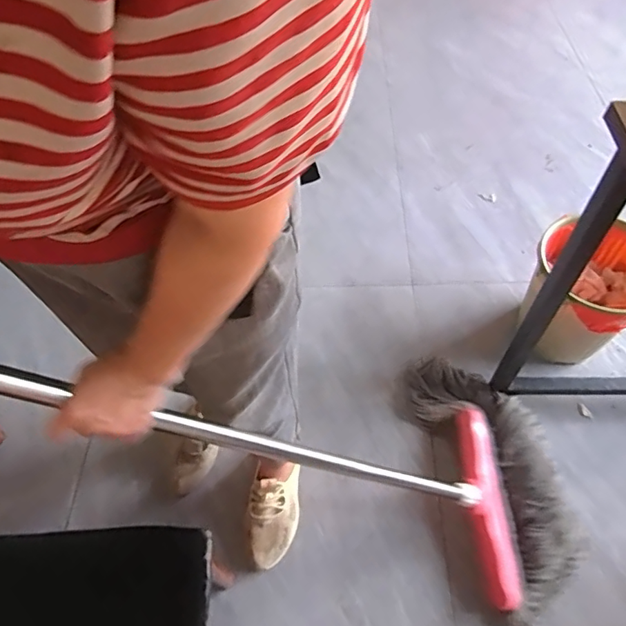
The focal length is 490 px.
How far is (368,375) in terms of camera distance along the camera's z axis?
1162 mm

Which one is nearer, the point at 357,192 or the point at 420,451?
the point at 420,451

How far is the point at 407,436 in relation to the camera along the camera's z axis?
1.096m

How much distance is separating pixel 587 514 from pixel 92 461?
40.80 inches

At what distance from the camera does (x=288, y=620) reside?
947 millimetres

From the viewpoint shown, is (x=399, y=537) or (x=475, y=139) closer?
(x=399, y=537)

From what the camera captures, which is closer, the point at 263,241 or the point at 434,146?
the point at 263,241

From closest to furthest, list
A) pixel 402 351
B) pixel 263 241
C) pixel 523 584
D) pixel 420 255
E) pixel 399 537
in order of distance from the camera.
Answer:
pixel 263 241
pixel 523 584
pixel 399 537
pixel 402 351
pixel 420 255

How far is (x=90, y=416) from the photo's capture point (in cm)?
46.2

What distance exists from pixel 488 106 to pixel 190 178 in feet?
5.774

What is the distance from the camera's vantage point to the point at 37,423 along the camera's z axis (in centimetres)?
122.5

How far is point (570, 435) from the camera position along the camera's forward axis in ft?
3.577

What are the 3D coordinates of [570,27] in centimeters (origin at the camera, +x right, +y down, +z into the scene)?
(122.6, -135.8, 221.3)

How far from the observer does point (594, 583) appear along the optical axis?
0.946 meters

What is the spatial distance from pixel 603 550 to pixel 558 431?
23.4 centimetres

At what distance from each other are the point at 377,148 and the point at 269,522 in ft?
3.894

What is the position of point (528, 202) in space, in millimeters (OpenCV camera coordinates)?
(650, -335, 1445)

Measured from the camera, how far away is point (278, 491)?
3.242 feet

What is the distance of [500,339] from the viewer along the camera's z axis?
1201 mm

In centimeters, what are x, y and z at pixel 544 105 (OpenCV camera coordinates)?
(84.0, -75.1, 170.8)

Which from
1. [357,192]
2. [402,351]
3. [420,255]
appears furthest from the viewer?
[357,192]

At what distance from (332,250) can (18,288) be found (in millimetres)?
956

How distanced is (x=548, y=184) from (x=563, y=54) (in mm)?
812
